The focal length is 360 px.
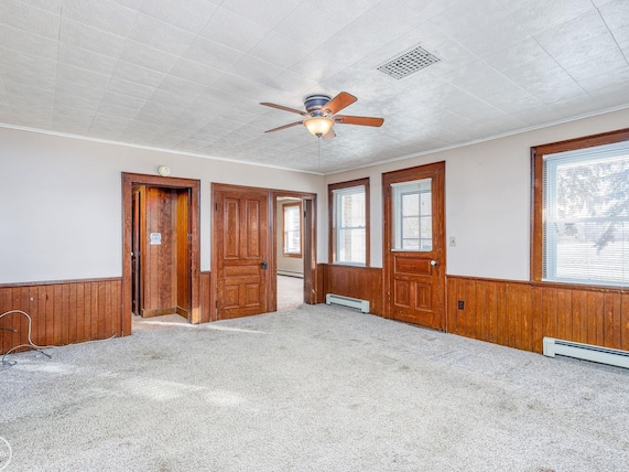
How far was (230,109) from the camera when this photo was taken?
358 centimetres

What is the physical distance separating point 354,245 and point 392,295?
4.21ft

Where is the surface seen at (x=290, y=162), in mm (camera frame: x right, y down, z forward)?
(-402, -1232, 6058)

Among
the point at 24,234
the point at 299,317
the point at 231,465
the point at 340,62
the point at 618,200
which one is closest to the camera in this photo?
the point at 231,465

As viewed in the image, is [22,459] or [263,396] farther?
[263,396]

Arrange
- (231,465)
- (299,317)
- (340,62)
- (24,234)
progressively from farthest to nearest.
(299,317)
(24,234)
(340,62)
(231,465)

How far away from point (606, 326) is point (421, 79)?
3086 millimetres

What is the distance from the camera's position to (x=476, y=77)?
281 centimetres

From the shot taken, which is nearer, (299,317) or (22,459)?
(22,459)

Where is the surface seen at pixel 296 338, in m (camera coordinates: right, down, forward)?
(-0.23, 1.34, 4.73)

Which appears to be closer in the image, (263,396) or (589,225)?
(263,396)

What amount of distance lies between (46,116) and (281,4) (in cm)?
322

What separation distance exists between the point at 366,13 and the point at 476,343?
3.97 m

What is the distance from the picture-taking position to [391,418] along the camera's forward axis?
2575 mm

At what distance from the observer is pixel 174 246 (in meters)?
6.27

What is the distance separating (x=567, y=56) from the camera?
2.49 meters

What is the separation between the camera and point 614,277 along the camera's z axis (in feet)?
11.6

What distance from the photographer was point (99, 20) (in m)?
2.16

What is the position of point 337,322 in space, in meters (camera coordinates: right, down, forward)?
(0.36, 1.35, 5.58)

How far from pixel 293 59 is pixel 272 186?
392cm

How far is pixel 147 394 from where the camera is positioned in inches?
120

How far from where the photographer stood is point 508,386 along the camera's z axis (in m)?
3.12

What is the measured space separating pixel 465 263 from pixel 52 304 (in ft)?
17.1
